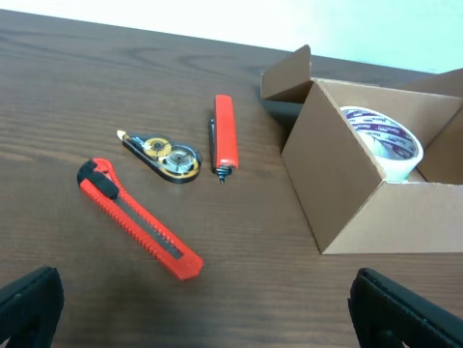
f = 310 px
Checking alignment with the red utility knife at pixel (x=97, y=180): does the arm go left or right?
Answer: Left
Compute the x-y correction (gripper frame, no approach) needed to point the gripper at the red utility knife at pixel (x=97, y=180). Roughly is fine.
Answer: Left 9 centimeters and down 5 centimeters
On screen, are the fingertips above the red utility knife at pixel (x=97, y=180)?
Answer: No
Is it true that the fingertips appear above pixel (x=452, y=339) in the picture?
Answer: Yes
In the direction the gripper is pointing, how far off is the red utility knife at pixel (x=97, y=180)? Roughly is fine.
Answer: 18 centimeters
